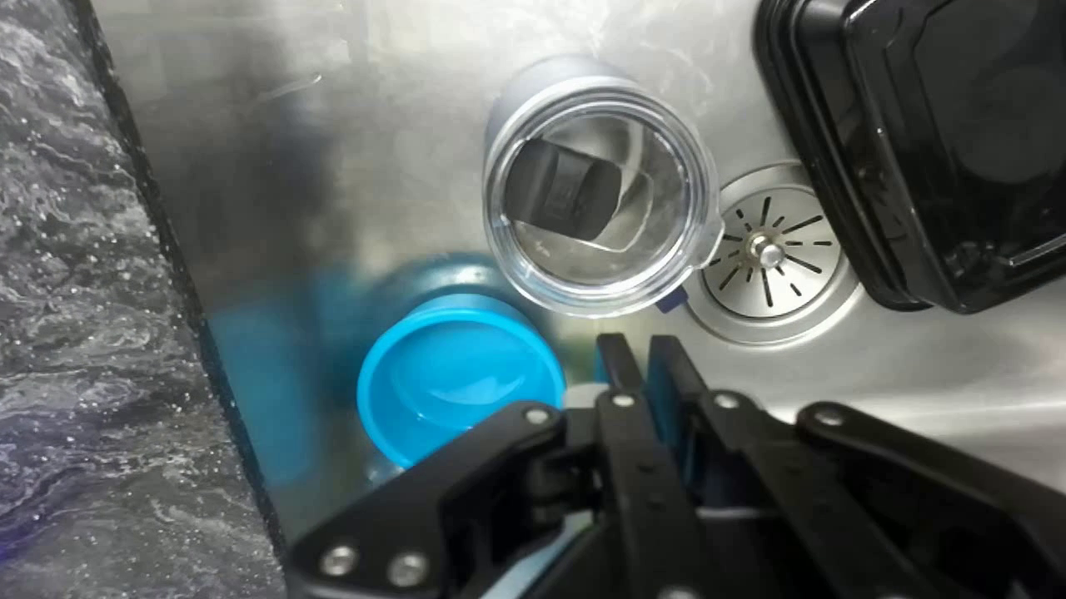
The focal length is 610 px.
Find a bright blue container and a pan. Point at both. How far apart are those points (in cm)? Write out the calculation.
Bright blue container: pixel (458, 374), depth ≈ 38.8 cm
Pan: pixel (982, 141), depth ≈ 28.7 cm
Gap across the image ≈ 28.5 cm
Depth gap = 38.8 - 28.7 = 10.1 cm
Distance = √(gap across the image² + depth gap²) = √(28.5² + 10.1²) = 30.2 cm
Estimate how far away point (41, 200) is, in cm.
19.6
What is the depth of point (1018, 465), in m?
0.426
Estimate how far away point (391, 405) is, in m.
0.383
